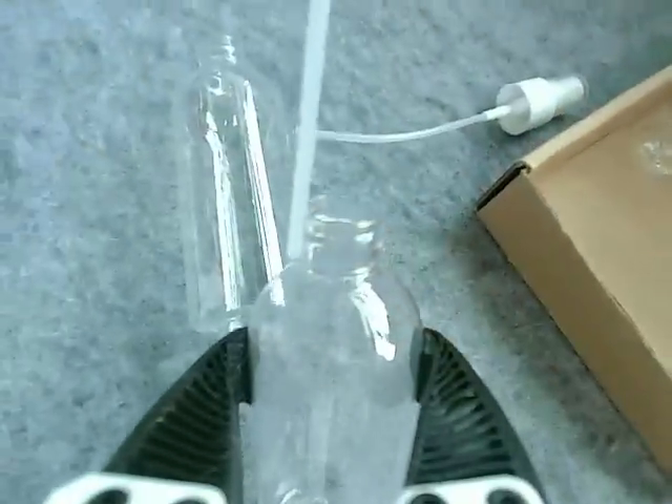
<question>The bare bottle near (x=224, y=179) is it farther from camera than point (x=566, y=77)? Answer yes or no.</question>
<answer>no</answer>
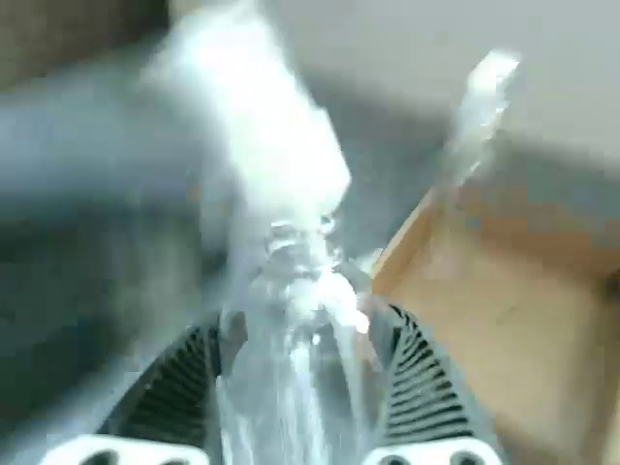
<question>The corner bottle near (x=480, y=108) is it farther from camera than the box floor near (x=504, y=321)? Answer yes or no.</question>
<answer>no</answer>
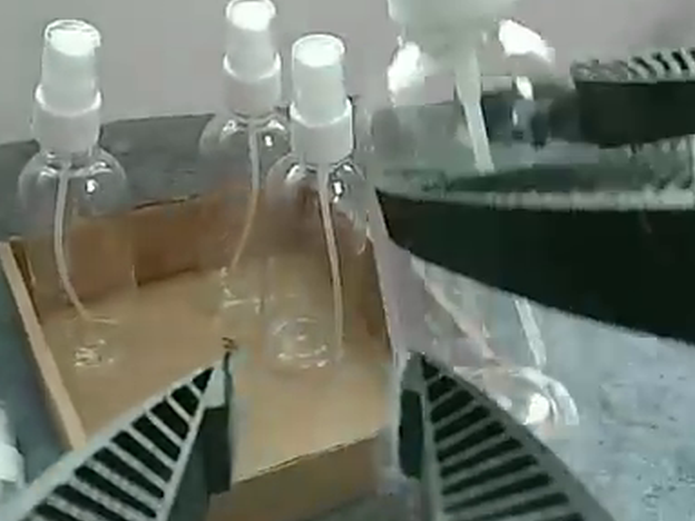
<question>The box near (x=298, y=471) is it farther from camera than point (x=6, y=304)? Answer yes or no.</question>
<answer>no</answer>
